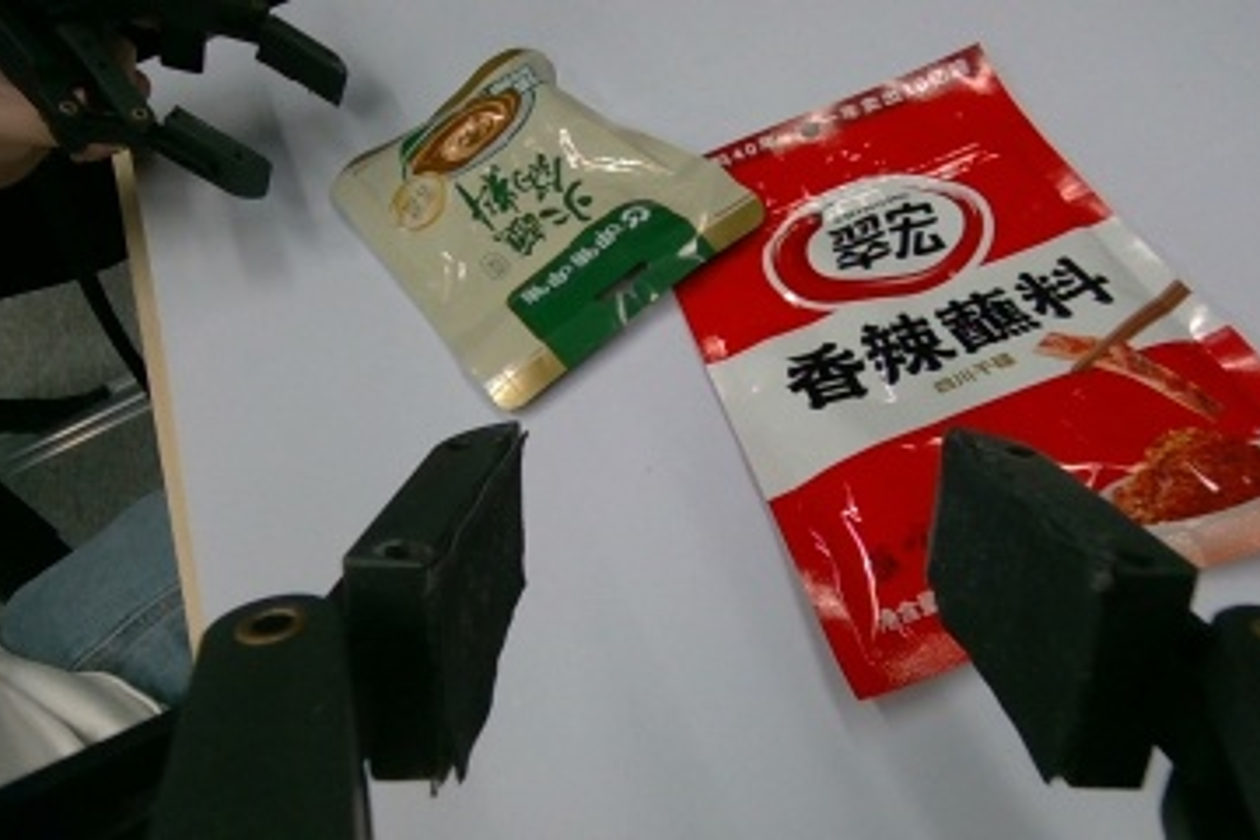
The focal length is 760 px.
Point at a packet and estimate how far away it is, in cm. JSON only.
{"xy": [904, 316], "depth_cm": 26.5}
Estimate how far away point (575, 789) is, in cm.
21.3
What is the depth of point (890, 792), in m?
0.200
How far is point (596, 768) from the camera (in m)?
0.215
